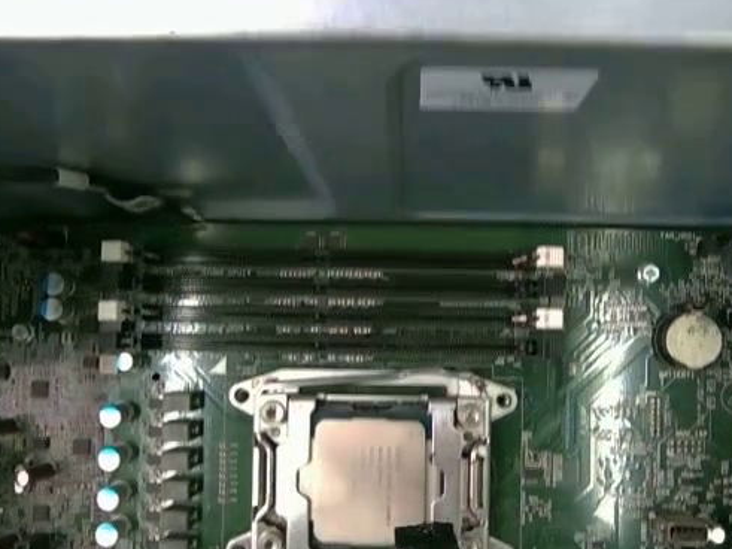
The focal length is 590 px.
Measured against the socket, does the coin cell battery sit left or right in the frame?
right
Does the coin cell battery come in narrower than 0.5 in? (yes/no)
no
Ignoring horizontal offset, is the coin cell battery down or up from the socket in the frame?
up
